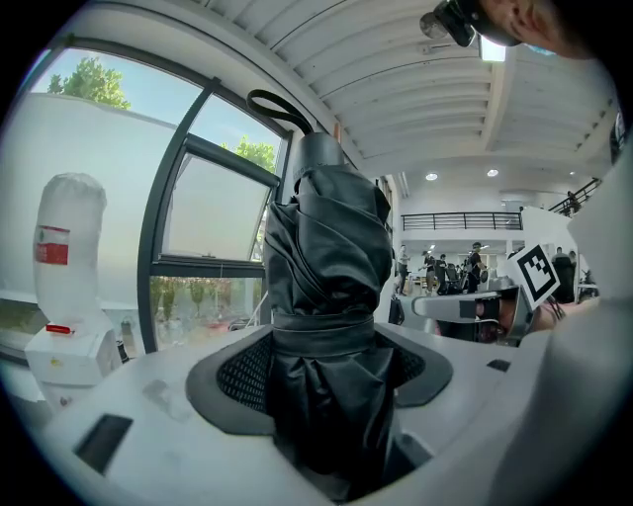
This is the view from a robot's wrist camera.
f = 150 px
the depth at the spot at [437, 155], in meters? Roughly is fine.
Its depth is about 1.48 m.

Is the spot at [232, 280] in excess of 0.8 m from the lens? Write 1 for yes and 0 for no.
1

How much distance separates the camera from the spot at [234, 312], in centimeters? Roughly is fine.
Estimated at 112 cm.

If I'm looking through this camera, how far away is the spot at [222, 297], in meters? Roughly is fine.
It's about 1.02 m away.

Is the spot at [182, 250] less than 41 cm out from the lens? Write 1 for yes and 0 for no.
0

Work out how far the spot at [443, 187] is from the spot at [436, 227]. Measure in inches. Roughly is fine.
It comes to 72 in.

